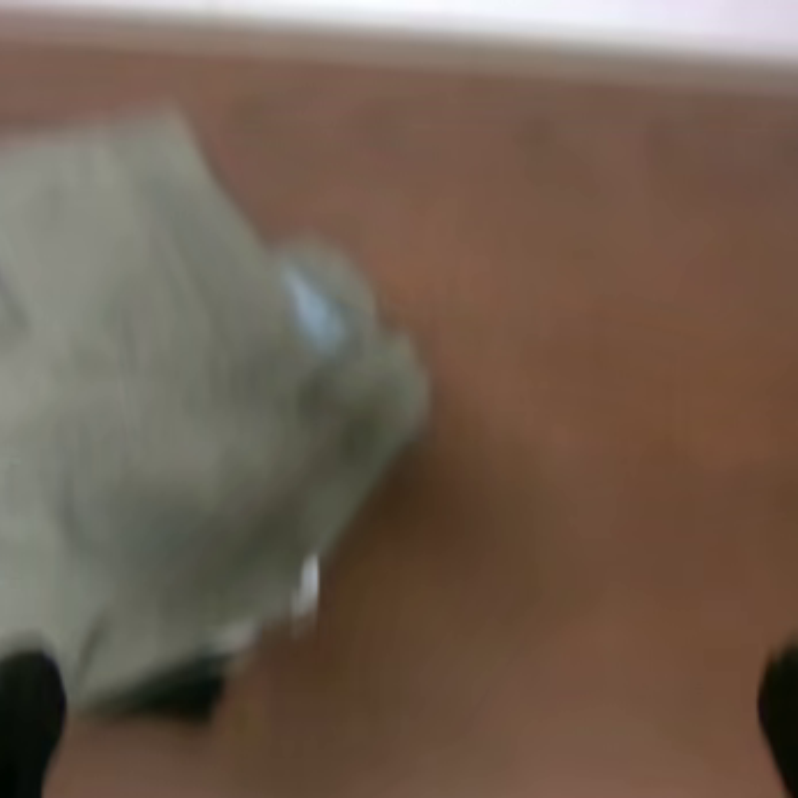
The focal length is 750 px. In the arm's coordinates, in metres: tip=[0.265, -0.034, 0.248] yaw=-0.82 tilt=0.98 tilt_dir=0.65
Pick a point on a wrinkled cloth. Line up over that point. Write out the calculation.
Wrinkled cloth: pixel (49, 410)
Going straight down, the gripper lands at: (325, 787)
Gap right in the image: about -0.105 m
Gap up in the image: about 0.106 m
Image right, in the arm's axes = (cos(yaw), sin(yaw)) = (cos(-0.82), sin(-0.82)) = (0.682, -0.731)
Image up, in the arm's axes = (-sin(yaw), cos(yaw)) = (0.731, 0.682)
Move = gap right * image right + gap up * image up = -0.105 * (0.682, -0.731) + 0.106 * (0.731, 0.682) = (0.006, 0.149) m
Target = tip + move = (0.265, -0.034) + (0.006, 0.149) = (0.271, 0.115) m
Distance to move = sqrt(0.006^2 + 0.149^2) = 0.149 m
Lined up already (within 0.02 m)? 0.149 >= 0.02, so no
